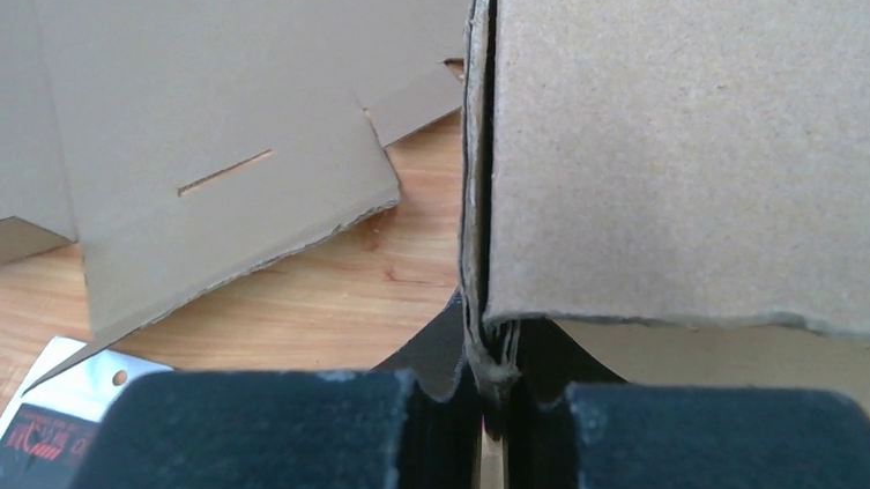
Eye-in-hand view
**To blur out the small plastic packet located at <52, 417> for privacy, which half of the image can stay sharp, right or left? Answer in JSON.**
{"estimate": "right"}

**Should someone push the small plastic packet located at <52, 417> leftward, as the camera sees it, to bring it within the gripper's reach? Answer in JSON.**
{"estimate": "no"}

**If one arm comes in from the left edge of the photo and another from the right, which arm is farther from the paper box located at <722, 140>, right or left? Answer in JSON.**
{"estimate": "left"}

